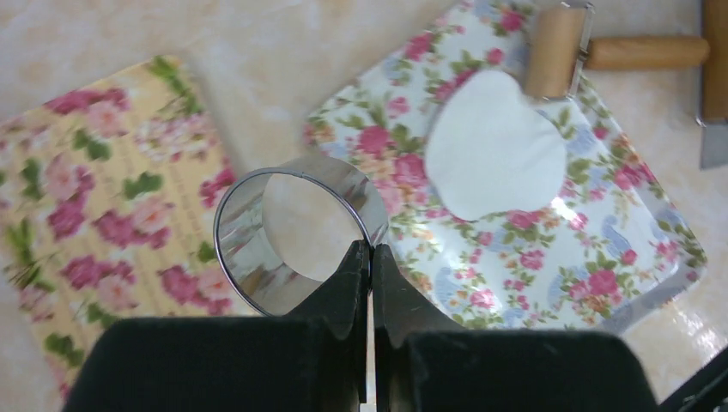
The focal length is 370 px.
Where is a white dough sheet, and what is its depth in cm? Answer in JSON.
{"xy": [494, 154], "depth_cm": 30.4}
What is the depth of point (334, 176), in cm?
16.5
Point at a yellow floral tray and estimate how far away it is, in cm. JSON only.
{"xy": [85, 215], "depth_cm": 31.7}
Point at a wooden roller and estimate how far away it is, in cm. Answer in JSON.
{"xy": [558, 39], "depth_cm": 26.7}
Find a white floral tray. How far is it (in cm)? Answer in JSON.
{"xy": [635, 249], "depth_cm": 31.3}
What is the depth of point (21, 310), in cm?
32.5
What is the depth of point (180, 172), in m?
0.315
